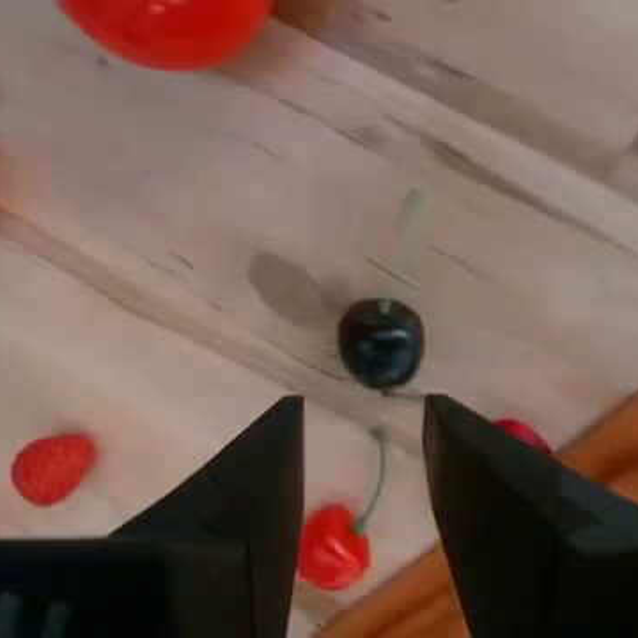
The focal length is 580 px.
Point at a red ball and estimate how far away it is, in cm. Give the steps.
Pixel: (332, 543)
Edges: (334, 504), (334, 589)
Apparent size = 589 - 504 = 85 px
Real size ≈ 2.6 cm
Depth = focal length * real size / apparent size = 580 * 2.6 / 85 = 17.7 cm
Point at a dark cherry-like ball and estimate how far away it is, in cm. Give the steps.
Pixel: (380, 335)
Edges: (381, 300), (381, 390)
Apparent size = 390 - 300 = 90 px
Real size ≈ 2.5 cm
Depth = focal length * real size / apparent size = 580 * 2.5 / 90 = 16.1 cm
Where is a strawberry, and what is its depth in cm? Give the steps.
Pixel: (52, 463)
Edges: (33, 443), (76, 487)
Apparent size = sqrt((76 - 33)^2 + (487 - 443)^2) = 62 px
Real size ≈ 2.2 cm
Depth = focal length * real size / apparent size = 580 * 2.2 / 62 = 20.6 cm
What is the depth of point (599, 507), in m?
0.06
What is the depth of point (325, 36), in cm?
14.6
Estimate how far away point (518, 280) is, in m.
0.15
